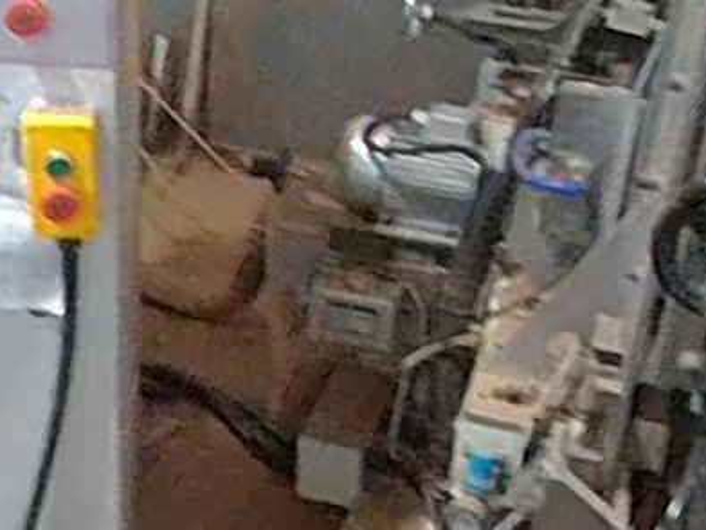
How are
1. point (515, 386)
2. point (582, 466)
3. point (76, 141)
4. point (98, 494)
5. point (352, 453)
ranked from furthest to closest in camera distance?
point (352, 453)
point (98, 494)
point (515, 386)
point (76, 141)
point (582, 466)

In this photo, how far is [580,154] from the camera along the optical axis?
1282mm

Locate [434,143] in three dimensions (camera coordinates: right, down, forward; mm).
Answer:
(121, -179, 1482)

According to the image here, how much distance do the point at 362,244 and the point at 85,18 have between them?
24.79 inches

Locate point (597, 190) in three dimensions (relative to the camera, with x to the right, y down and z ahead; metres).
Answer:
(0.316, -0.097, 1.294)

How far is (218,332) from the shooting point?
2851 millimetres

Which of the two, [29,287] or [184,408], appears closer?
[29,287]

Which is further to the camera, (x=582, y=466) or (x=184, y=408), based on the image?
(x=184, y=408)

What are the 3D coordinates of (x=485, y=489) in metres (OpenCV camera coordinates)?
(0.142, 0.241, 1.077)

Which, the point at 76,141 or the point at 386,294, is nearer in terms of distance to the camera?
the point at 76,141

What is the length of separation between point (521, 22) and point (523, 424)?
61.7 cm

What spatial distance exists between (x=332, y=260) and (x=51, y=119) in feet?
2.044

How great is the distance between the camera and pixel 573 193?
1.290m

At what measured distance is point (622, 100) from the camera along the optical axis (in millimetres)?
1262

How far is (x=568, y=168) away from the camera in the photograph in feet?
4.208

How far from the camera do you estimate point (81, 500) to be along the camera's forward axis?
1492 mm

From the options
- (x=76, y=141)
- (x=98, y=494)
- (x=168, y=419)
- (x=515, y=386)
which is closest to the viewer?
(x=76, y=141)

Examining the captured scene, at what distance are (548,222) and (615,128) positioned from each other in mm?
150

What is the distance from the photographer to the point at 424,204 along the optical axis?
152.5 cm

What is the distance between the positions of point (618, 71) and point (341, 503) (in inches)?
35.51

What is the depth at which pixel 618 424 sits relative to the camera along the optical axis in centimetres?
90.8

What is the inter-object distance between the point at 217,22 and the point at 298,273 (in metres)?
1.481

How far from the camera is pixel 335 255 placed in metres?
1.570
